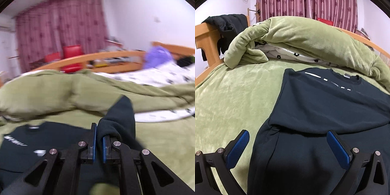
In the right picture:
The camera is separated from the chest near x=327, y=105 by 23.4 centimeters.
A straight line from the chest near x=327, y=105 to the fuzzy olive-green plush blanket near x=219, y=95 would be 37.2 centimeters long.
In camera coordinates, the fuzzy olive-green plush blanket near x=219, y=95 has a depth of 26.9 centimeters.
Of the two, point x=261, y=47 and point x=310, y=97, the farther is point x=261, y=47.
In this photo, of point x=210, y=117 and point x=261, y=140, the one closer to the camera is point x=261, y=140.
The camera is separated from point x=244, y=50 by 40.5 centimeters.
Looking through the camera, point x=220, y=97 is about 26.1 centimeters away.
